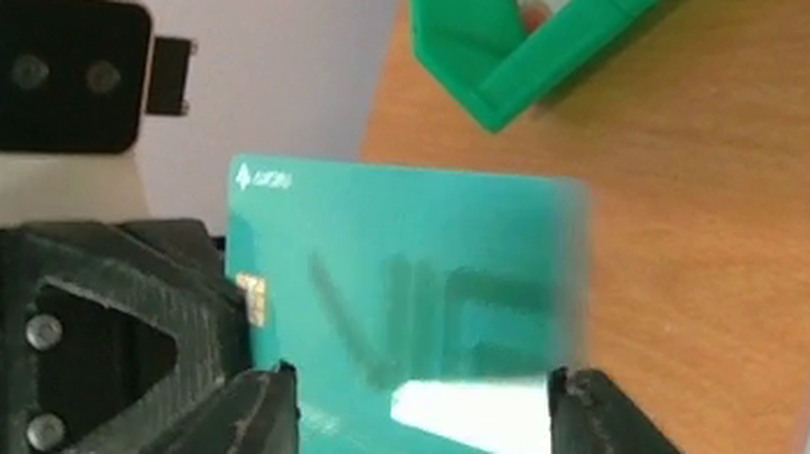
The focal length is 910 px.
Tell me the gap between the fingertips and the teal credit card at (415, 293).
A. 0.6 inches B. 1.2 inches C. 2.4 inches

B.

